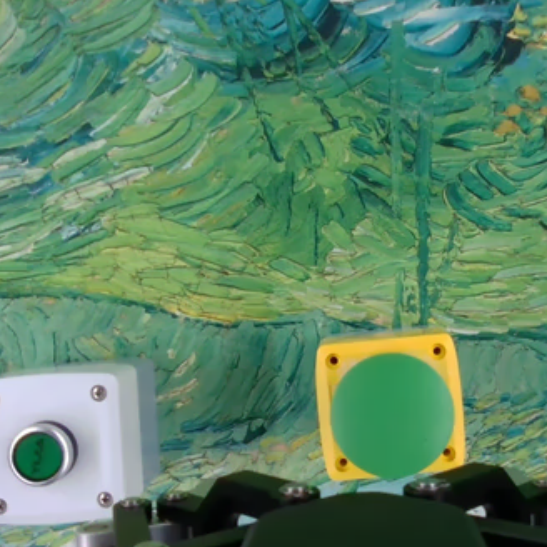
[request] Grasp planning: width of the small green button @ 39,449, in millimeters? No need to be exact. Digits only.
[reply] 24
